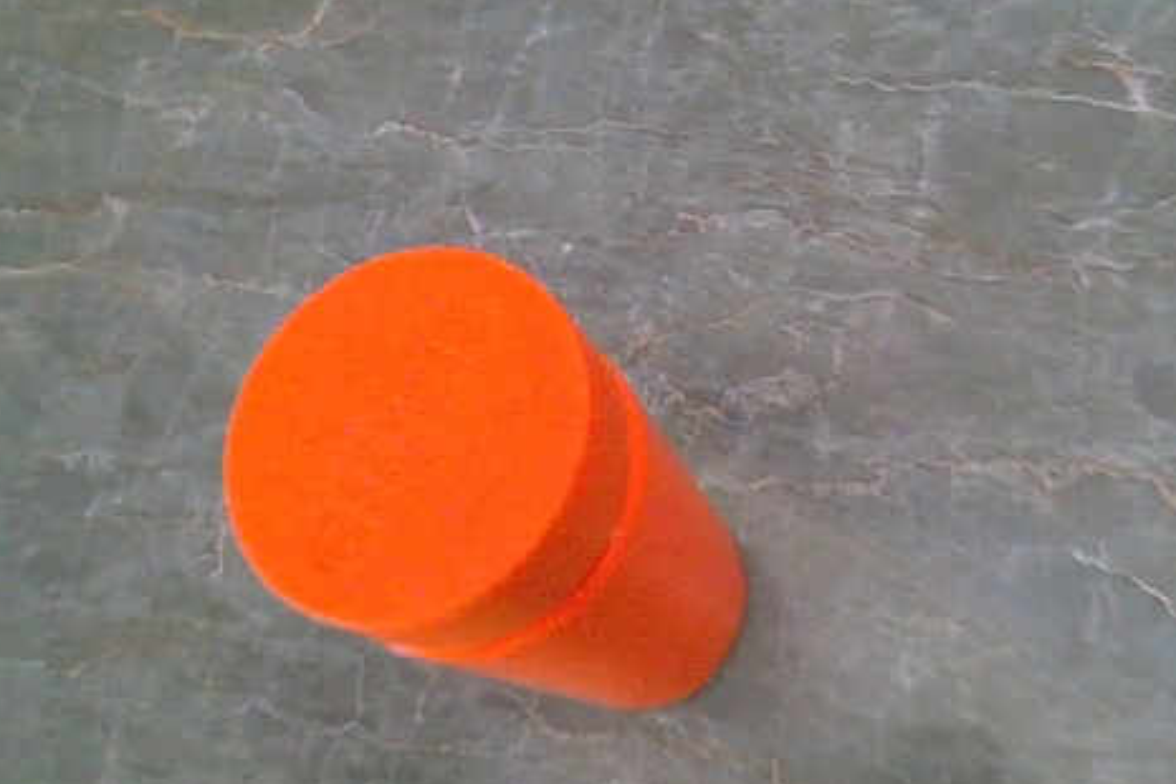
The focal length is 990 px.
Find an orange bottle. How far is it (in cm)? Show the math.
Pixel: (456, 489)
Edges: (429, 658), (566, 318)
Size in the image = √((566 − 429)² + (658 − 318)²) = 367 px
Actual size ≈ 4.7 cm
Distance = focal length × actual size / size in the image = 990 × 4.7 / 367 = 12.7 cm
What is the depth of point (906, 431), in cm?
21.7
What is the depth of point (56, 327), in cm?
29.5
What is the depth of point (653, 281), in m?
0.24
